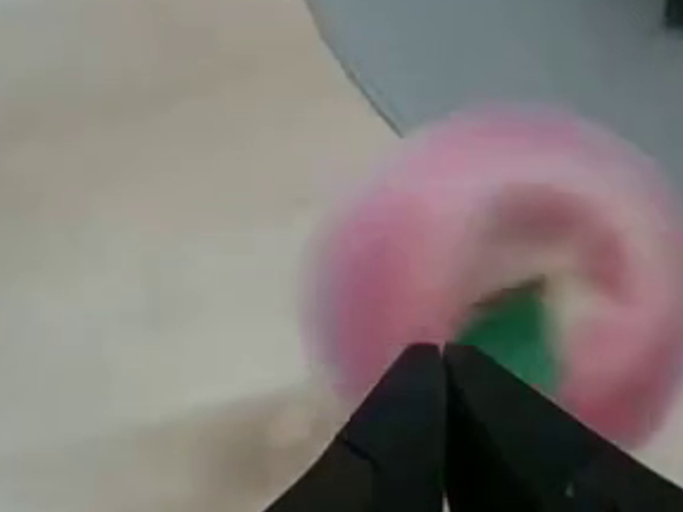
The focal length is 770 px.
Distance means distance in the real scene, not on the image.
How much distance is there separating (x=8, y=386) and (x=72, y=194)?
0.06 m

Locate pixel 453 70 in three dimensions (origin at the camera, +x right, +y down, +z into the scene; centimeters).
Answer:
(3.6, -6.0, 24.8)

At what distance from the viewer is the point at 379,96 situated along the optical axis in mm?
247

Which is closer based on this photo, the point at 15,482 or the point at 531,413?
the point at 531,413

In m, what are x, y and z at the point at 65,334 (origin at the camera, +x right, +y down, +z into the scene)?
(-0.083, 0.024, 0.233)

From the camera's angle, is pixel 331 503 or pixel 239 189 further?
pixel 239 189

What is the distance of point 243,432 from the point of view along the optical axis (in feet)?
0.73

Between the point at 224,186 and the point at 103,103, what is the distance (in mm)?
51

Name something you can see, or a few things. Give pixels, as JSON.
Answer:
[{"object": "peach", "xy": [505, 277]}]

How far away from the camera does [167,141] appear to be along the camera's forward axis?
247 millimetres

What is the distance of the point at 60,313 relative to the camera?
0.770ft

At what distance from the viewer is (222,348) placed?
230 mm

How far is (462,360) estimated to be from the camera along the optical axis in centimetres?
9.9

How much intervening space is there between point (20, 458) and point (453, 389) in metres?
0.18

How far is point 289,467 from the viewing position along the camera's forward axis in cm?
22.0

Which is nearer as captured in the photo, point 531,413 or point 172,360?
point 531,413

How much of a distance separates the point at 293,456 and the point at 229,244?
0.217 feet

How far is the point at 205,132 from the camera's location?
248 millimetres
